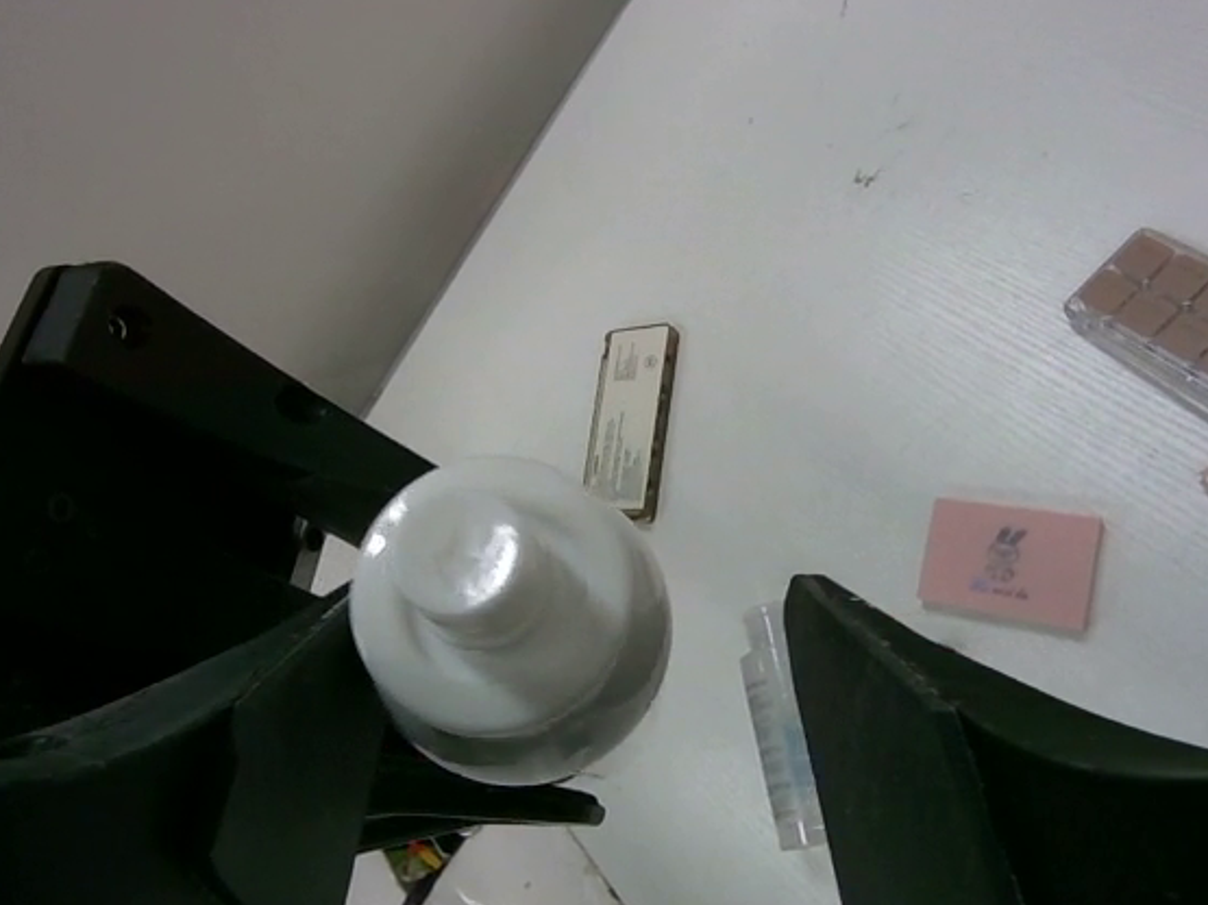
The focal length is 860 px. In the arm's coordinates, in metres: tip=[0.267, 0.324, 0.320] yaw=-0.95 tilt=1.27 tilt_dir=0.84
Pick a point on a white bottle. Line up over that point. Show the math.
White bottle: pixel (508, 599)
Going straight down, the gripper lands at: (1002, 707)
Gap right in the image: about 0.022 m (measured in the arm's xy plane; from this camera angle, the point appears left of the landing spot)
Gap up in the image: about -0.012 m (measured in the arm's xy plane; from this camera angle, the point appears above the landing spot)
Image right, in the arm's axes = (cos(yaw), sin(yaw)) = (cos(-0.95), sin(-0.95)) = (0.582, -0.813)
Image up, in the arm's axes = (-sin(yaw), cos(yaw)) = (0.813, 0.582)
Move = gap right * image right + gap up * image up = 0.022 * (0.582, -0.813) + (-0.012) * (0.813, 0.582) = (0.003, -0.025) m
Target = tip + move = (0.267, 0.324) + (0.003, -0.025) = (0.270, 0.299) m
Distance to move = sqrt(0.003^2 + (-0.025)^2) = 0.025 m
Lined up before moving (within 0.02 m)? 0.025 >= 0.02, so no
